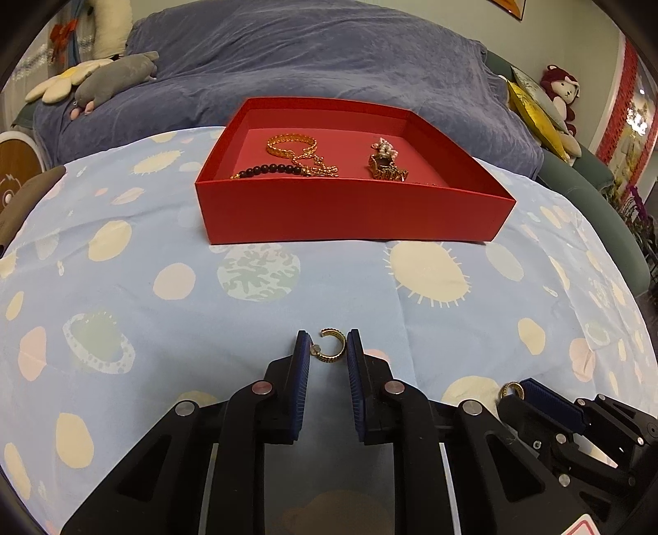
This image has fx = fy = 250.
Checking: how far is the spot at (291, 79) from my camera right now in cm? Estimated at 61.5 cm.
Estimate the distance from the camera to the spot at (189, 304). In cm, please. 13.1 cm, roughly.
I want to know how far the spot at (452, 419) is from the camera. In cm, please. It's roughly 6.8 cm from the lens.
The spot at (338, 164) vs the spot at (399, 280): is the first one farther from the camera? yep
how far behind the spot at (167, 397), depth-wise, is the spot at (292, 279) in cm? 5.7 cm farther.
